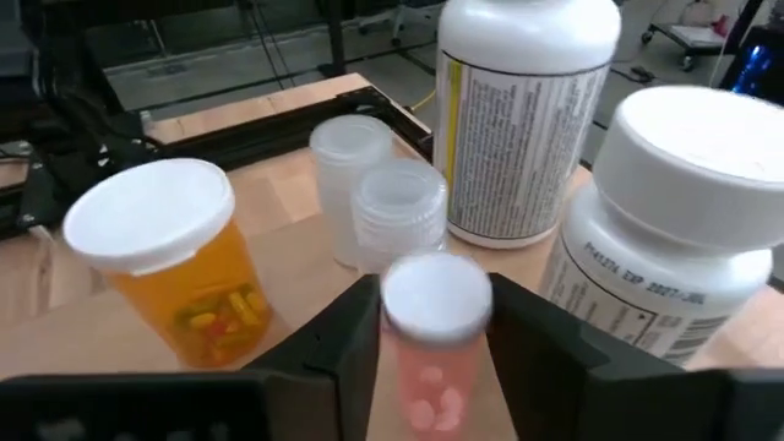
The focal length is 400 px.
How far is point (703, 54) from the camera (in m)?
2.499
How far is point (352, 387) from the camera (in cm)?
6.8
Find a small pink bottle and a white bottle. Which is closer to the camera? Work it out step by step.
Small pink bottle: pixel (436, 288), depth ≈ 9.7 cm
White bottle: pixel (527, 49), depth ≈ 12.4 cm
Compare the depths: 9.7 < 12.4
Answer: small pink bottle
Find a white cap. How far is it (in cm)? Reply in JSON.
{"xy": [690, 164], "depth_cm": 7.8}
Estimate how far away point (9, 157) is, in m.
0.499
